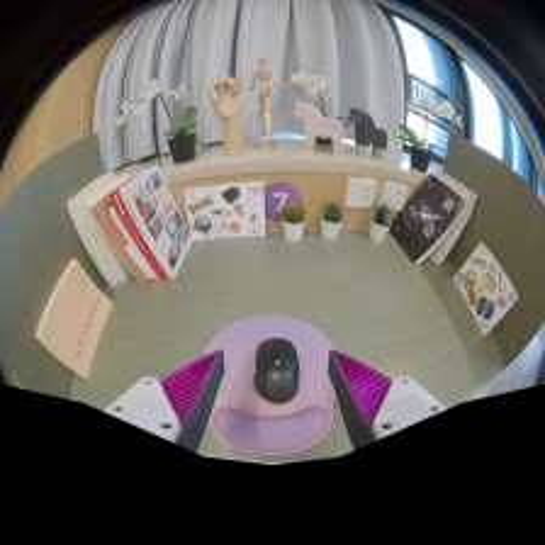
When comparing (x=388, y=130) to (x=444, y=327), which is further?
(x=388, y=130)

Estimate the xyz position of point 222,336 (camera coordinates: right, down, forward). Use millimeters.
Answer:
(-88, 115, 356)

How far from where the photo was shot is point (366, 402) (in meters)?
0.084

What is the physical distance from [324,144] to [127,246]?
1.978 feet

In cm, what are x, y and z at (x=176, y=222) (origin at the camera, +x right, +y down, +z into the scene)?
(-25.2, -12.8, 50.6)

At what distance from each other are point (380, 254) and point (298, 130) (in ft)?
2.155

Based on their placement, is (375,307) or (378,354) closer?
(378,354)

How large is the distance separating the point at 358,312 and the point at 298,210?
28.8cm

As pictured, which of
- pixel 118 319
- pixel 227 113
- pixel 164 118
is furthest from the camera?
pixel 164 118

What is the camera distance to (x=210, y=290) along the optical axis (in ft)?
1.448

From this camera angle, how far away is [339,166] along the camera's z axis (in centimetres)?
48.2

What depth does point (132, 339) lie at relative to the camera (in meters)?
0.343

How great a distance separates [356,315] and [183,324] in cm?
33.5

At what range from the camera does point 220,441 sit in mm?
225

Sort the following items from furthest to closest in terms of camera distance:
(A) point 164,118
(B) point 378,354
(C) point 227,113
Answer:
1. (A) point 164,118
2. (C) point 227,113
3. (B) point 378,354

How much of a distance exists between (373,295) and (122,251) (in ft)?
1.851

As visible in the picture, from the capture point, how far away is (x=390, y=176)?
1.616 feet

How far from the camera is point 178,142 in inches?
17.72

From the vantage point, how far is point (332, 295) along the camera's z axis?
0.426 metres

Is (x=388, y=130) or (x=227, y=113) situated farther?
(x=388, y=130)

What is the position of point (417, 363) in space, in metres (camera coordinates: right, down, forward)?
(0.266, 0.169, 0.296)

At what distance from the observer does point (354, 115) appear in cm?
44.0

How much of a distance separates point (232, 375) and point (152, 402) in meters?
0.253
